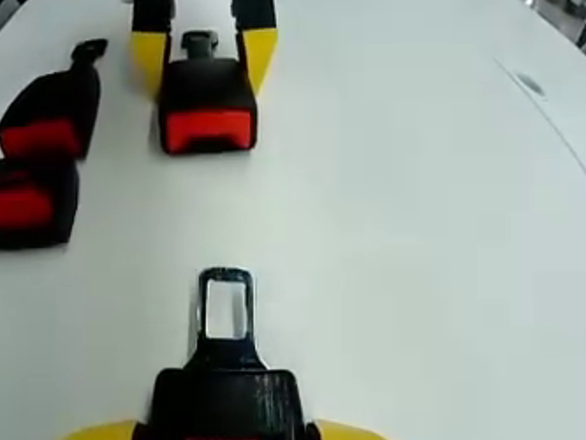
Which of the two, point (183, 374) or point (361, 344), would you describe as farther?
point (361, 344)

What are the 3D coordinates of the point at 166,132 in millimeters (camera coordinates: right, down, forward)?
(-64, -47, 184)

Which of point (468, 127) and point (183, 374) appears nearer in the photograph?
point (183, 374)

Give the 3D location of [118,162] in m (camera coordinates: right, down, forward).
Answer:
(-0.095, -0.034, 0.190)

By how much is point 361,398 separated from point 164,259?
10.4cm

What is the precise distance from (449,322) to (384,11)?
1.419ft

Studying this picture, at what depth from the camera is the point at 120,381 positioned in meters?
0.121

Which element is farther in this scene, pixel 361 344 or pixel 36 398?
pixel 361 344

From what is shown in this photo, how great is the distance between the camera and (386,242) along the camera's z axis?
191mm

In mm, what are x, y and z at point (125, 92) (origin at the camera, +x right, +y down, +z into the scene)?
(-112, -93, 233)

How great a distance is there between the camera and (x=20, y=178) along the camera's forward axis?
13.1 centimetres

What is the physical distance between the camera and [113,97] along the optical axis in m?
0.228

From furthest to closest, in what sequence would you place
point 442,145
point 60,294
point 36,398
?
point 442,145, point 60,294, point 36,398

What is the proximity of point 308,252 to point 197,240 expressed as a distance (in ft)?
0.171

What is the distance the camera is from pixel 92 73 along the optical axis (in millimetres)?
201

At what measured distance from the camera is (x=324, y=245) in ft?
0.595

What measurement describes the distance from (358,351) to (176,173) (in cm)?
12.7

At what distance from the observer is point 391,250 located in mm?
188

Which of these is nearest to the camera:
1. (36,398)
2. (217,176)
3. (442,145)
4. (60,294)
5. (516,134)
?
(36,398)

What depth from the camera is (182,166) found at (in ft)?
0.644

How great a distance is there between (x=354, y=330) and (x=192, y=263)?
77 millimetres

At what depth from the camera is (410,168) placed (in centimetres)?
23.6

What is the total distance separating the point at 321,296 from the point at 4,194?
148mm
